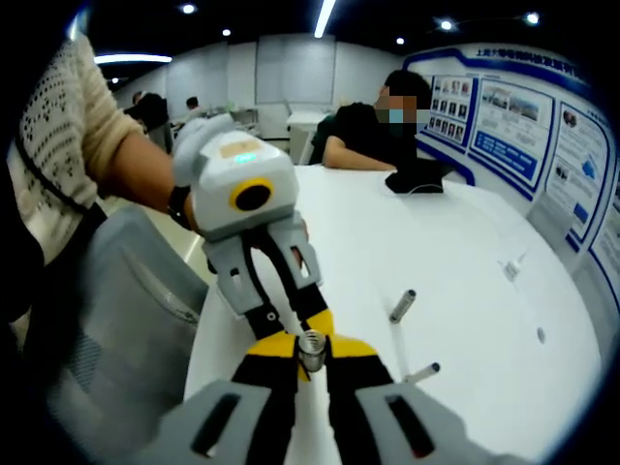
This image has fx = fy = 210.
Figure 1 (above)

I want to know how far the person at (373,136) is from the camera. 68.5 cm.
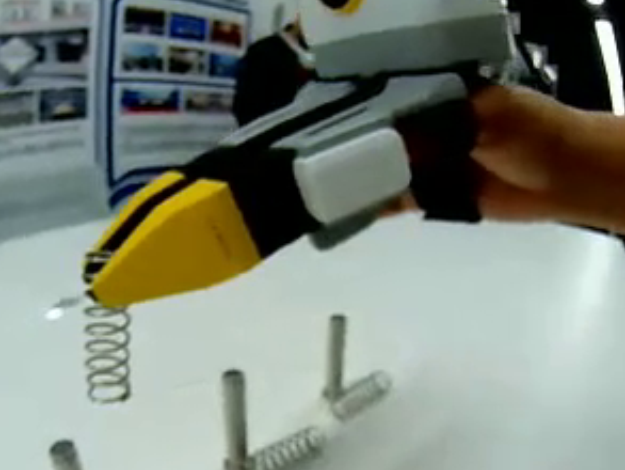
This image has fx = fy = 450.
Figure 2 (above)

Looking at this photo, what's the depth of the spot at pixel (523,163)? 16.8 cm.
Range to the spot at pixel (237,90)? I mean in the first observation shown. 337.9 cm.
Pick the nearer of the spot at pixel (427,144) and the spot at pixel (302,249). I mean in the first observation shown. The spot at pixel (302,249).
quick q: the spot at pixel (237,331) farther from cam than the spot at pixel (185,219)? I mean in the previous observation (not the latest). Yes.
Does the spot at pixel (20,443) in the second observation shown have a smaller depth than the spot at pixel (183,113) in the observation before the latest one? Yes.
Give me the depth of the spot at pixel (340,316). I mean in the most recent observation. 28.6 cm.
